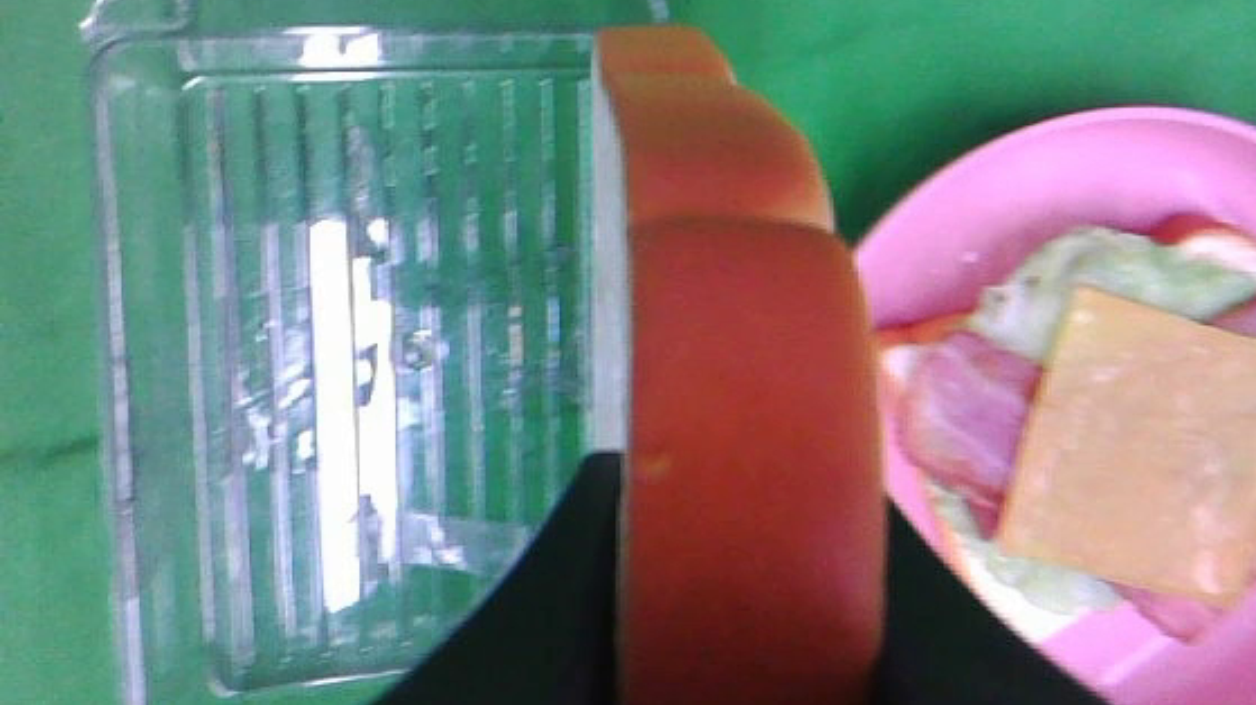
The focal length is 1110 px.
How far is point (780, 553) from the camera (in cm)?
7.3
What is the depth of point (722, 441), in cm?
7.4
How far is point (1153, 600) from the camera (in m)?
0.33
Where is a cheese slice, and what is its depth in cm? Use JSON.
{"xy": [1171, 420], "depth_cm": 33.1}
